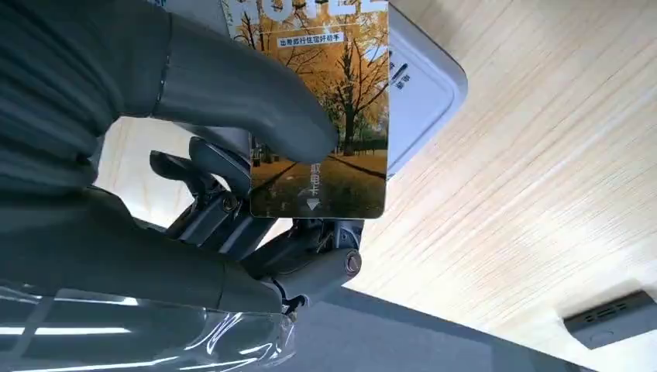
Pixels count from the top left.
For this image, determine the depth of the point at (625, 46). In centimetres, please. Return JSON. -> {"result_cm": 13.6}
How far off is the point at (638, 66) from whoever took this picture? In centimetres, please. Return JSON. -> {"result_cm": 14.2}
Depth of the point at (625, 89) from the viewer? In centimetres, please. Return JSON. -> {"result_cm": 14.8}
